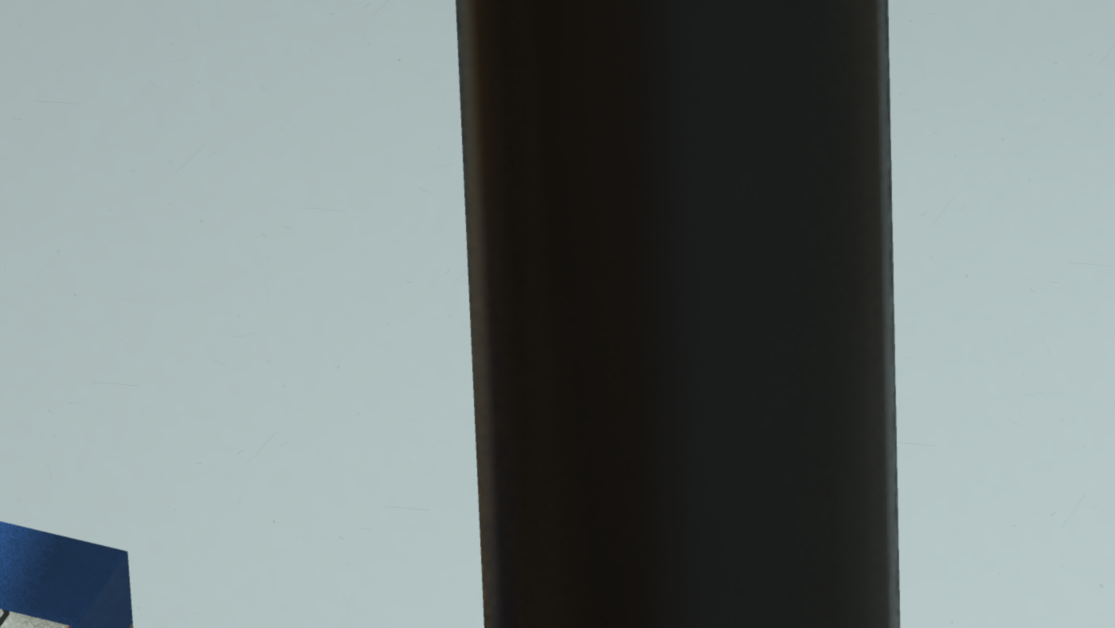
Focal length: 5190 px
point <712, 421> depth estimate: 33.3 inches
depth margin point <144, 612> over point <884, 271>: 59.1 inches
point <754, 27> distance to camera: 32.6 inches
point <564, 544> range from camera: 33.8 inches
